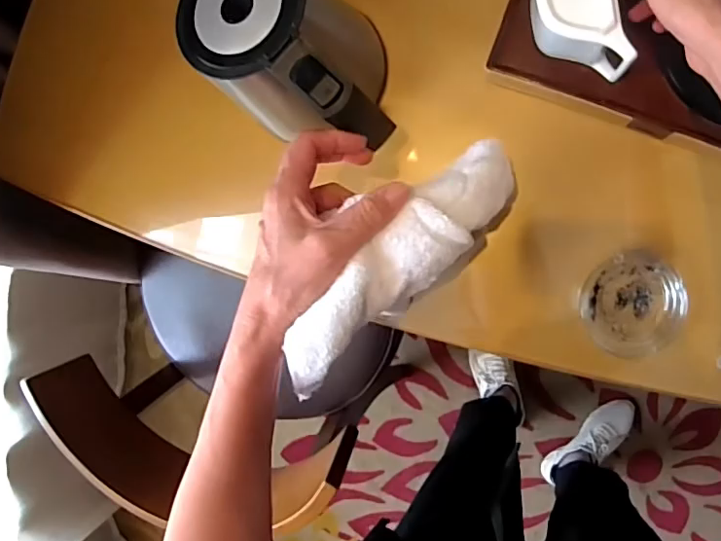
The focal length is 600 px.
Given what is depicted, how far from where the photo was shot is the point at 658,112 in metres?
0.508

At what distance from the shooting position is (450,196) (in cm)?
41.2

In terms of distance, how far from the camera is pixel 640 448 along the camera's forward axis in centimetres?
126.3

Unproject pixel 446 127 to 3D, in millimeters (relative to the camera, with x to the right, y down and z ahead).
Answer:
(81, -139, 565)

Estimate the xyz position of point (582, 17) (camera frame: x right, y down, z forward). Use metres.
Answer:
(0.172, -0.204, 0.426)

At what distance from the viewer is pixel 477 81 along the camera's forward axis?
1.843 feet

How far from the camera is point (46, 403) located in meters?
0.730

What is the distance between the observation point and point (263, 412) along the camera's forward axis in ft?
1.330

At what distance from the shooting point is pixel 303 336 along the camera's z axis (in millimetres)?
392

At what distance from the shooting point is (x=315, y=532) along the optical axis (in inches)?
58.08

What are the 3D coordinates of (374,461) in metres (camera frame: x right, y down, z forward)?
(0.014, 0.462, 1.414)

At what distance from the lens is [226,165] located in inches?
35.55
